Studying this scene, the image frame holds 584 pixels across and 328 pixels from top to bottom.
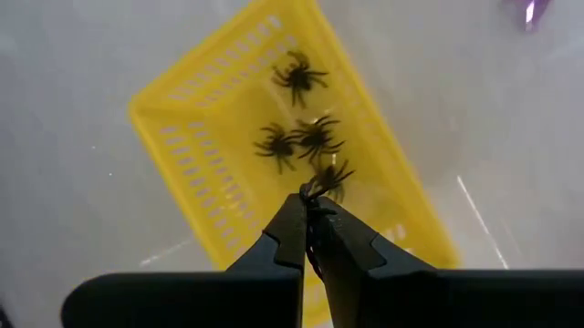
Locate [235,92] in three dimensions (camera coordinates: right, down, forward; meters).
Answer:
(-0.035, -0.045, 0.192)

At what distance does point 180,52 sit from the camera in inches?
8.23

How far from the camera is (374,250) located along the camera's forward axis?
0.067 m

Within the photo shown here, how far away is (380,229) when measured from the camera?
187 millimetres

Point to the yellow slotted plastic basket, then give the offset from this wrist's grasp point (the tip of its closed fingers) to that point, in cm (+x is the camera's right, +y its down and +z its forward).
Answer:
(273,164), offset (-2.2, -1.7, 9.1)

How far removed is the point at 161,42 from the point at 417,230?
0.689ft

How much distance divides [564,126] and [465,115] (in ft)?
0.161

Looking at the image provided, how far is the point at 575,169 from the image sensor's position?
0.527 feet

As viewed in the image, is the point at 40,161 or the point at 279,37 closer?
the point at 279,37

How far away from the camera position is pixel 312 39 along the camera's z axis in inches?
6.12

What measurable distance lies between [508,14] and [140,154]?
25.6cm

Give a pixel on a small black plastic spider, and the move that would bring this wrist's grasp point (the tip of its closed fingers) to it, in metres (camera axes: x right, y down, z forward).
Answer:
(329,179), offset (0.015, -0.008, 0.082)

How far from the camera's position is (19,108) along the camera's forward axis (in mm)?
257

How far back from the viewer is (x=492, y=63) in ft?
0.534

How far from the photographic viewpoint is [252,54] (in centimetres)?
16.5

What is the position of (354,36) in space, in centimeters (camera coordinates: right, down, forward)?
(3.9, -7.6, 17.9)

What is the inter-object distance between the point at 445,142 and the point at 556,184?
6.2 centimetres

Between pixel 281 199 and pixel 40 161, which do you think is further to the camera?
pixel 40 161

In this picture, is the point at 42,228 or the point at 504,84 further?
the point at 42,228
